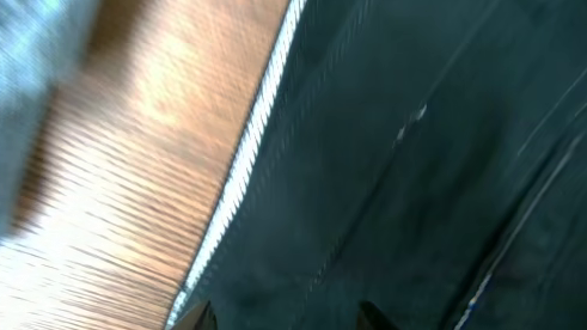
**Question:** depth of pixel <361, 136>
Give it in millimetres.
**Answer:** 134 millimetres

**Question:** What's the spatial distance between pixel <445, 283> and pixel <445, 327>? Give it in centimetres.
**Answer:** 2.2 centimetres

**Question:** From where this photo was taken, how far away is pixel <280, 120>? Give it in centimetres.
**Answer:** 13.0 centimetres

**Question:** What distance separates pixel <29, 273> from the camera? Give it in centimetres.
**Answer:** 13.8 centimetres

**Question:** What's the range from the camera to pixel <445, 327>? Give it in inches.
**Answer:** 6.4 inches

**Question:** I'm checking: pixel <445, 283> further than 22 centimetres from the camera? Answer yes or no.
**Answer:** No

